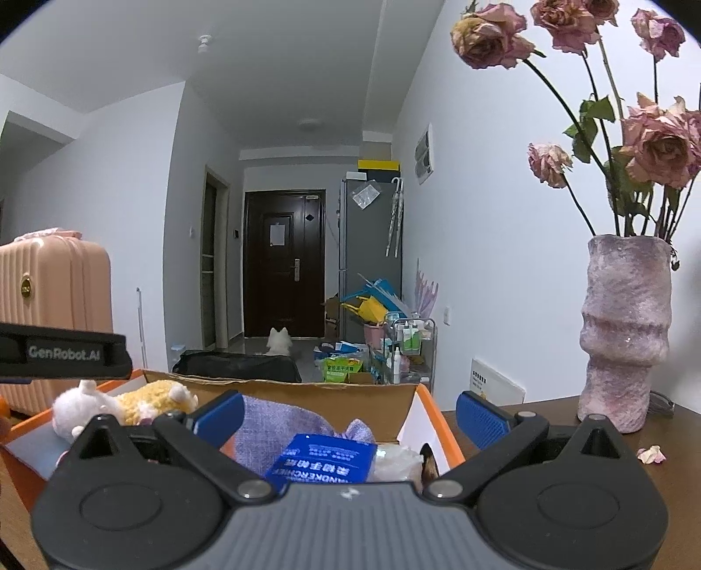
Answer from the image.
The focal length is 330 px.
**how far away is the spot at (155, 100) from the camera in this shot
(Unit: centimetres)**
Close to 207.9 centimetres.

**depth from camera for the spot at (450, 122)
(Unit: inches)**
The depth is 57.5 inches.

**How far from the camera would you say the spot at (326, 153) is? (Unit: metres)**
Roughly 4.113 metres from the viewpoint.

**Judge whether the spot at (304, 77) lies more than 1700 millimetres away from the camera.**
Yes

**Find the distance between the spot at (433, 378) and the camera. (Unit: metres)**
Depth: 1.897 metres.

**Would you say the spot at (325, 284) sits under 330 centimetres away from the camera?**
No

